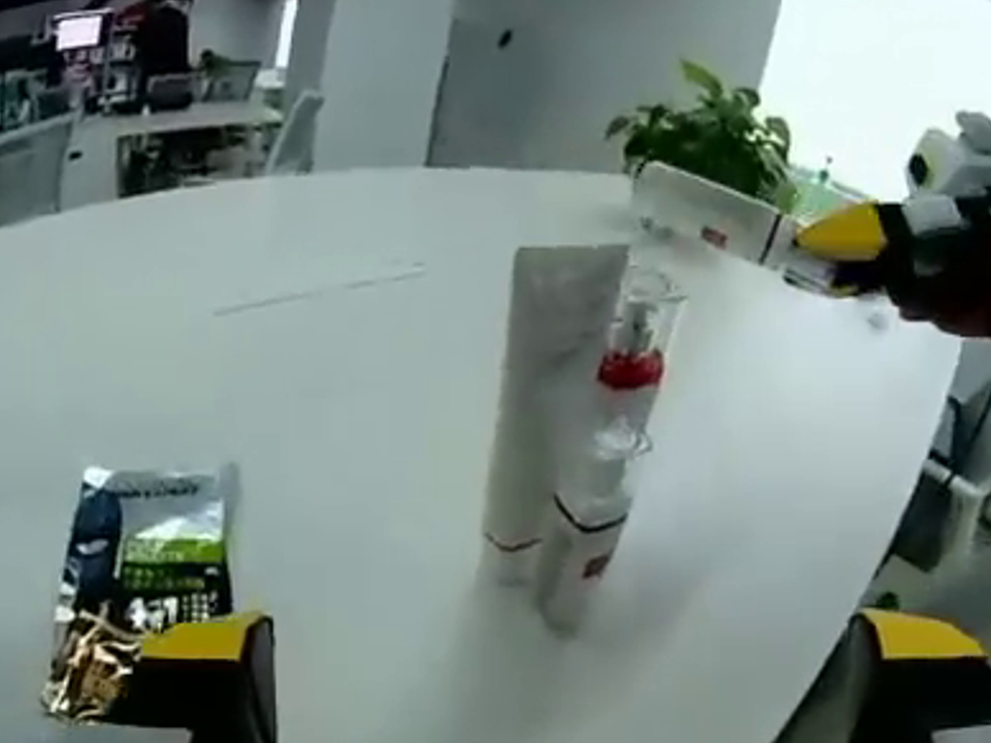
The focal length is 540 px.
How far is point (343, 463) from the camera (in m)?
0.34
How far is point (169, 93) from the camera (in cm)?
212.7
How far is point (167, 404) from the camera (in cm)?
34.4
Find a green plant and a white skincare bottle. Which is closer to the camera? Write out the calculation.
Green plant: at (718, 136), depth ≈ 91.8 cm
White skincare bottle: at (588, 511), depth ≈ 22.8 cm
Compare the depths: 22.8 < 91.8
Answer: white skincare bottle
